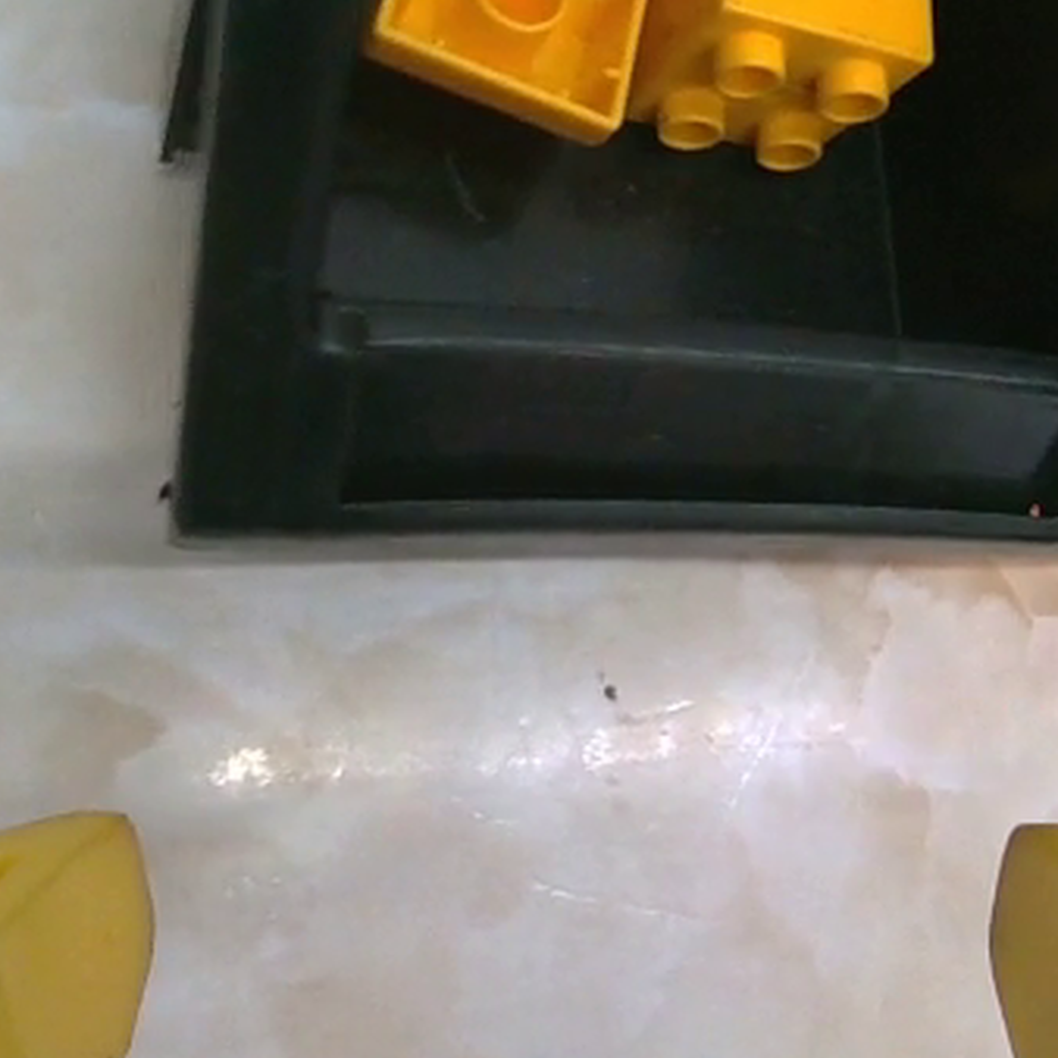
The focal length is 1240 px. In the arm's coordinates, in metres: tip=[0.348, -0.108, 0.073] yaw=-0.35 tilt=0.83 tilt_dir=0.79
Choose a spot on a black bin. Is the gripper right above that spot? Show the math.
Black bin: at (255, 142)
Going straight down, the gripper lands at: (359, 846)
Gap right in the picture ≈ -0.029 m
Gap up in the picture ≈ 0.054 m
Picture right, in the arm's axes = (cos(yaw), sin(yaw)) = (cos(-0.35), sin(-0.35)) = (0.939, -0.343)
Picture up, in the arm's axes = (-sin(yaw), cos(yaw)) = (0.343, 0.939)
Move = gap right × picture right + gap up × picture up = -0.029 × (0.939, -0.343) + 0.054 × (0.343, 0.939) = (-0.009, 0.061) m
Goal = tip + move = (0.348, -0.108) + (-0.009, 0.061) = (0.339, -0.047) m
Length of the move = √((-0.009)² + 0.061²) = 0.062 m
Lined up (within 0.02 m)? 0.062 ≥ 0.02, so no
